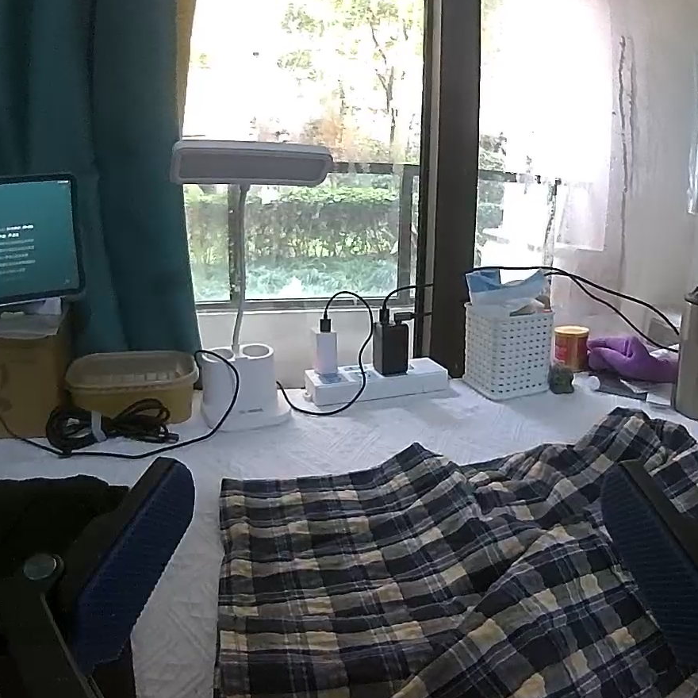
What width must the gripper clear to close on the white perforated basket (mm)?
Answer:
roughly 120 mm
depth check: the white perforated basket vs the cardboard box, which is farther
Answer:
The white perforated basket is farther.
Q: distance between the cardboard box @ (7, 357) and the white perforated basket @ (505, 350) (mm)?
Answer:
Roughly 599 mm in a straight line.
